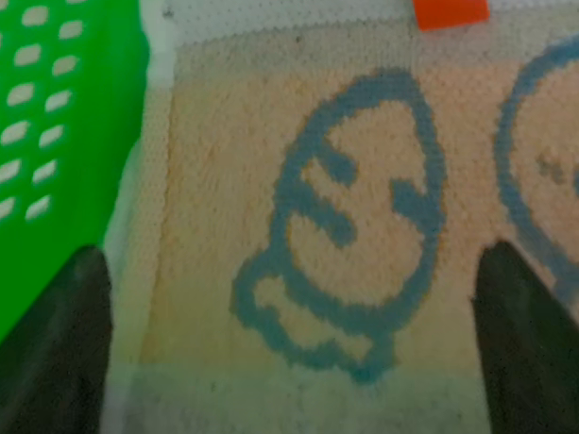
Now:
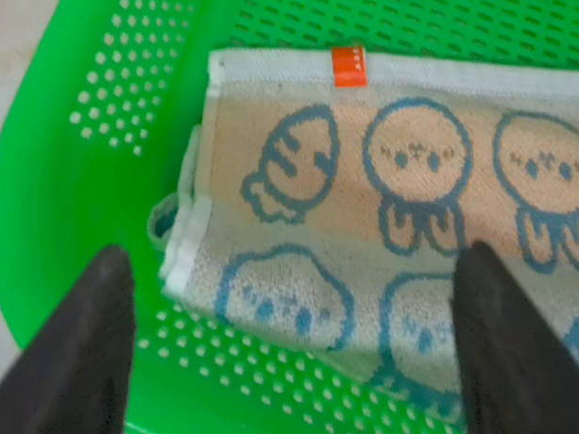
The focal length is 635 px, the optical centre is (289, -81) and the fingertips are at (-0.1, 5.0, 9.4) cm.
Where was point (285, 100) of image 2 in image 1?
[315, 69]
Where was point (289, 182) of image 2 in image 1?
[342, 261]
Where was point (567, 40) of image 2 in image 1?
out of view
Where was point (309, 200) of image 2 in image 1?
[392, 303]
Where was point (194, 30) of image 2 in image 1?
out of view
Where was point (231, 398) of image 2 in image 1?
out of view
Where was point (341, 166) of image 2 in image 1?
[454, 210]
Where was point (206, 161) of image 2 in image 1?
[149, 242]
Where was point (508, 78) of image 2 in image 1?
out of view
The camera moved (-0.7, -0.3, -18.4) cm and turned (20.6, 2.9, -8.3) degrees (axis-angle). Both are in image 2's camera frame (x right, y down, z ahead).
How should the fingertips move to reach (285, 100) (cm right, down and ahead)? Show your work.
Match in image 1: (315, 69)
Lens distortion: small
With the camera's turn undone = (315, 69) rotated by (-20.6, -2.9, 8.3) degrees = (240, 345)
Shift in y = 345 - 100 = 245 px
Pixels from centre = 345 - (-81) = 426 px
Depth = (focal length * move down - pixels from centre * move ahead) / shift = (635 * (-0.3) - 426 * (-18.4)) / 245 = (-190.5 - (-7838.4)) / 245 = 7647.9 / 245 = 31.2 cm
Right of the camera ≈ -0.2 cm
Down from the camera ≈ 8.3 cm
From the fingertips = (right, down, depth) - fingertips = (-0.2, 8.3, 31.2) - (-0.1, 5.0, 9.4) = (-0.1, 3.3, 21.8) cm
Would closing now pinch that exact spot? no
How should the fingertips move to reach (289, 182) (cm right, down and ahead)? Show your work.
Match in image 1: (342, 261)
Lens distortion: small
With the camera's turn undone = (342, 261) rotated by (-20.6, -2.9, 8.3) degrees = (235, 649)
Shift in y = 649 - 182 = 467 px
Pixels from centre = 649 - (-81) = 730 px
Depth = (focal length * move down - pixels from centre * move ahead) / shift = (635 * (-0.3) - 730 * (-18.4)) / 467 = (-190.5 - (-13432)) / 467 = 13241.5 / 467 = 28.4 cm
Right of the camera ≈ 0.0 cm
Down from the camera ≈ 11.0 cm
From the fingertips = (right, down, depth) - fingertips = (0.0, 11.0, 28.4) - (-0.1, 5.0, 9.4) = (0.1, 6.0, 19.0) cm
Would closing now pinch that exact spot? no
